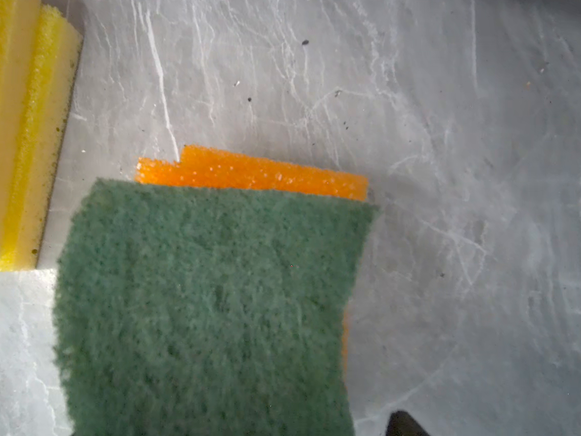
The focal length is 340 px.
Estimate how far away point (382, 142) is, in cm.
16.6
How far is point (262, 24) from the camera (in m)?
0.172
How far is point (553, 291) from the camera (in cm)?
15.7
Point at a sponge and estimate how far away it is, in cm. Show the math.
Pixel: (56, 40)
Edge pixels: (2, 270), (69, 23)
Size in pixels = √((69 - 2)² + (270 - 23)²) = 256 px
Real size ≈ 11.4 cm
Distance from the camera = focal length · real size / size in pixels = 340 · 11.4 / 256 = 15.1 cm
